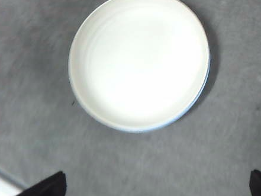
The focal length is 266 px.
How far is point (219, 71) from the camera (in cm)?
37.8
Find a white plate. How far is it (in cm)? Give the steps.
Location: (139, 60)
Endpoints: (68, 61), (209, 61)
Size in pixels = 209 − 68 = 141 px
Actual size ≈ 20.6 cm
Depth = focal length × actual size ÷ size in pixels = 266 × 20.6 ÷ 141 = 38.9 cm
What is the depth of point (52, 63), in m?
0.447
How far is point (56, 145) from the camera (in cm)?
42.2
